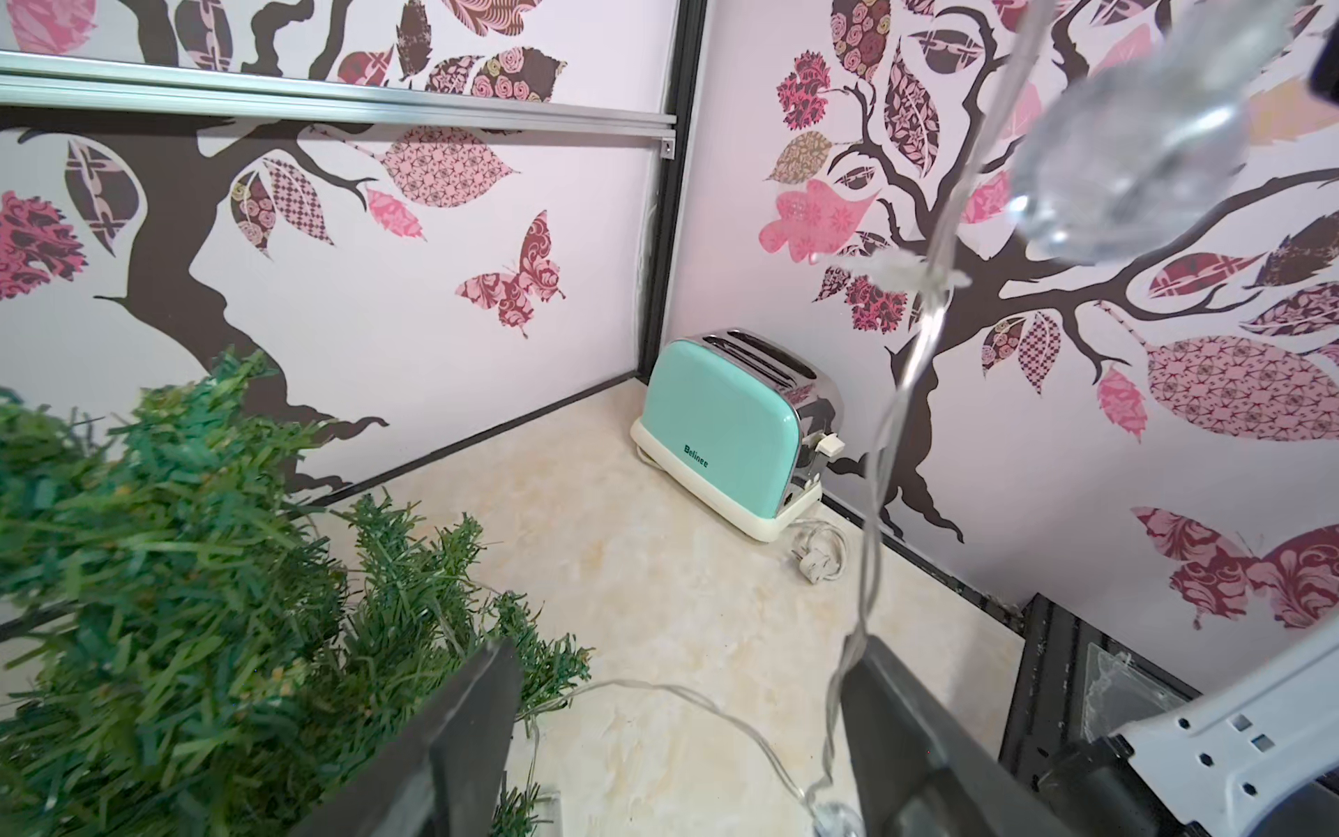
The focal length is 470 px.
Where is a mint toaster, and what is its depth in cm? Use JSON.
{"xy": [741, 413], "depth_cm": 60.8}
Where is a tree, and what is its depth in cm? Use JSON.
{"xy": [909, 106], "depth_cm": 57.3}
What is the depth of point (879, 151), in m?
0.609
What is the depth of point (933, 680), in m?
0.527
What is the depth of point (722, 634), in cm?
52.6
